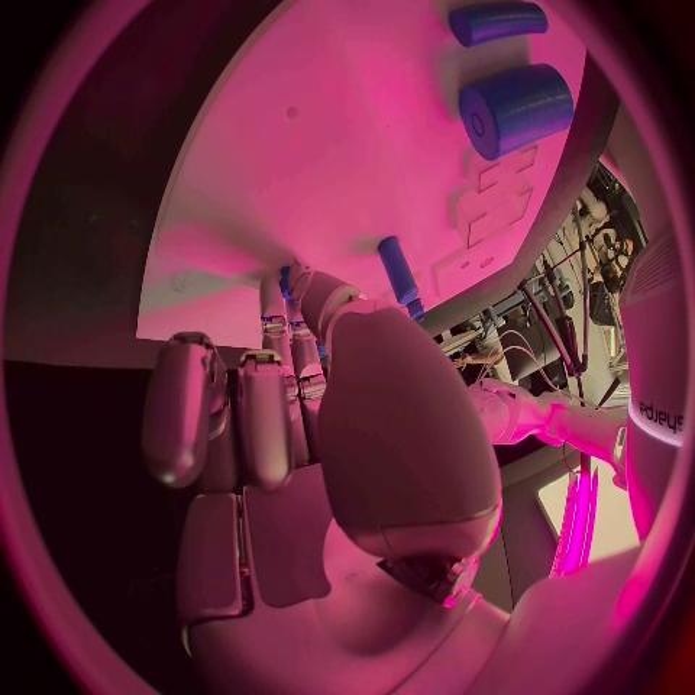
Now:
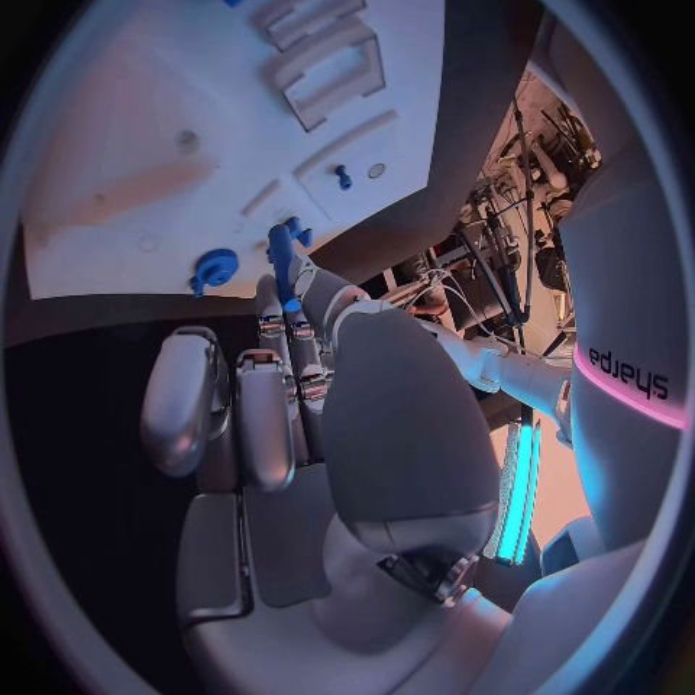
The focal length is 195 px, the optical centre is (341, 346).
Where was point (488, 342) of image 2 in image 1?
[554, 397]
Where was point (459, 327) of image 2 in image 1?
[515, 377]
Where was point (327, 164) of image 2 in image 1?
[459, 260]
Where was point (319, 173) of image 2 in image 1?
[450, 265]
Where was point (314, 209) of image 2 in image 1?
[433, 290]
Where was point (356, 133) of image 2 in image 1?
[484, 238]
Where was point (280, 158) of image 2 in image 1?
[430, 254]
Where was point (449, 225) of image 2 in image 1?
[515, 284]
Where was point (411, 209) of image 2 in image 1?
[493, 279]
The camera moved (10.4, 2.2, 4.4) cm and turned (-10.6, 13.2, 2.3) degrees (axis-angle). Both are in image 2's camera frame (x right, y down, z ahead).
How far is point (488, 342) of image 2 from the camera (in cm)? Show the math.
Match in image 1: (554, 397)
Lens distortion: too large to triangulate
Depth by eye ≈ 40.5 cm
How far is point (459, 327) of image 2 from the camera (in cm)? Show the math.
Match in image 1: (515, 377)
Lens distortion: too large to triangulate
Depth by eye ≈ 129.7 cm
